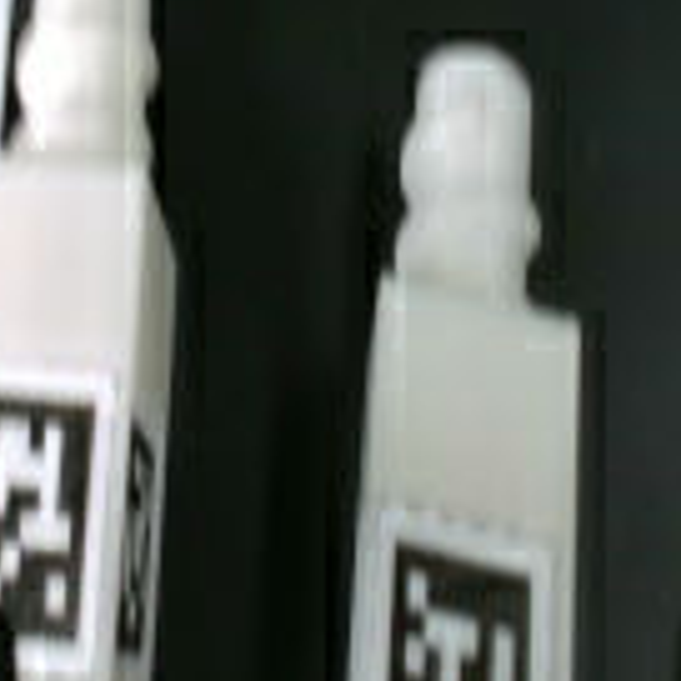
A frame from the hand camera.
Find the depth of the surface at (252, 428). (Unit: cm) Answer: Around 14.8 cm.
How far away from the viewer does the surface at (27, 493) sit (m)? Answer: Depth: 0.116 m.
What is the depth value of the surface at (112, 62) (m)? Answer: It's about 0.130 m away.
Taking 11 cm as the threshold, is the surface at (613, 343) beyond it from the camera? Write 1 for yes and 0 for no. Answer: 1
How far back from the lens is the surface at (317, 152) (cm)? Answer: About 15.4 cm.
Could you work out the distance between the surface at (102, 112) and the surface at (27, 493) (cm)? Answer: Straight line: 3.7 cm.
